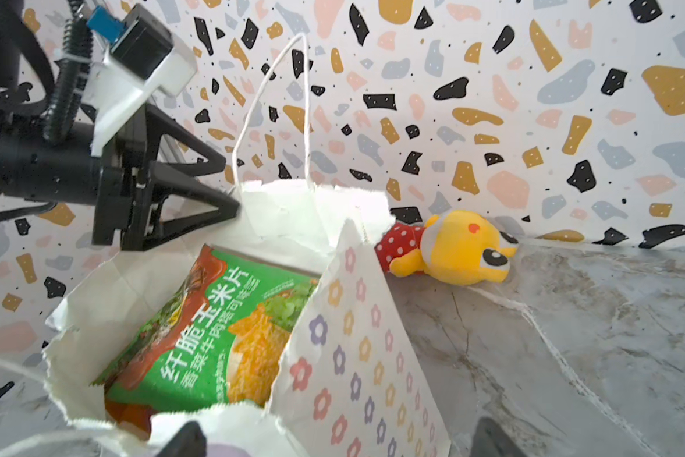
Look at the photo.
If the right side of the image is trimmed away right up to the gripper, is the yellow plush toy at [454, 244] removed? Format: JSON
Answer:
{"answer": "yes"}
If image x increased to the left instead, would the x of the green packet at [206, 347] minus the x of the yellow plush toy at [454, 244] be positive or negative? Format: JSON
Answer:
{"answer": "positive"}
If a fog effect that thickens with distance were added to this image, which of the green packet at [206, 347] or the yellow plush toy at [454, 244] would look more washed out? Format: JSON
Answer:
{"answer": "the yellow plush toy"}
